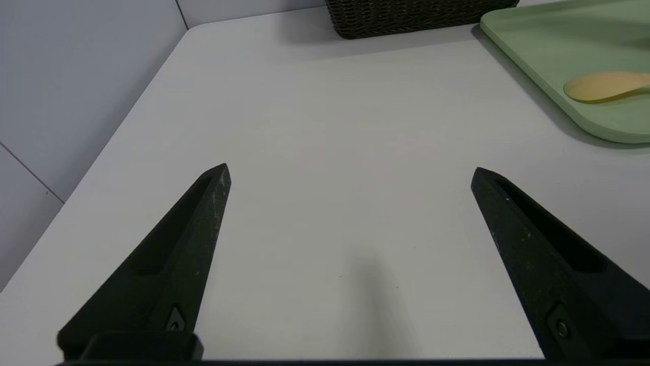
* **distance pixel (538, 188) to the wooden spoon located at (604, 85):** 14 centimetres
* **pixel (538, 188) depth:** 22 centimetres
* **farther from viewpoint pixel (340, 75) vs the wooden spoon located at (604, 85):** Pixel (340, 75)
